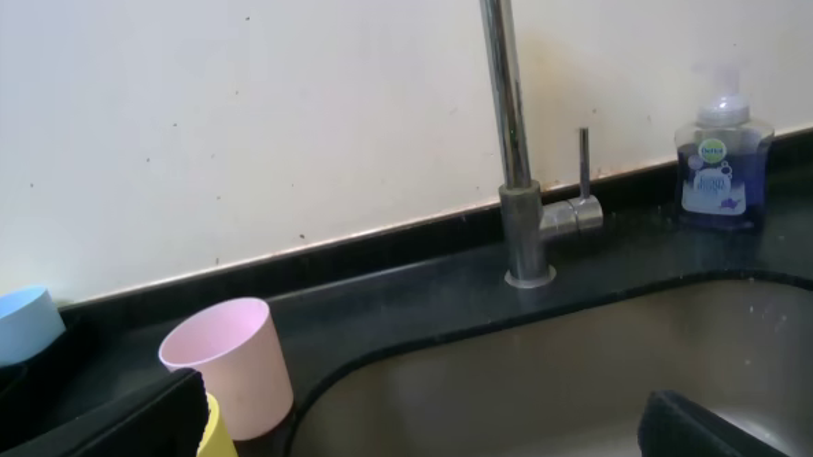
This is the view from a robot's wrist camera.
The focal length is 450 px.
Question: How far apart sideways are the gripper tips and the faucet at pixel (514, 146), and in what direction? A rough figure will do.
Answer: 68 mm to the right.

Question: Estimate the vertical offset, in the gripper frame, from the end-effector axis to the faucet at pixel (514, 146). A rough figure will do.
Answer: 26 mm down.

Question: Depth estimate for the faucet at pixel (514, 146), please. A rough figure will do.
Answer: 357 mm.

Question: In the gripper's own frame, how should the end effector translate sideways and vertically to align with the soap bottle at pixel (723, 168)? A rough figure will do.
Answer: 260 mm to the right / 53 mm down.

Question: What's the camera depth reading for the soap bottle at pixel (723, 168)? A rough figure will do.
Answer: 395 mm.

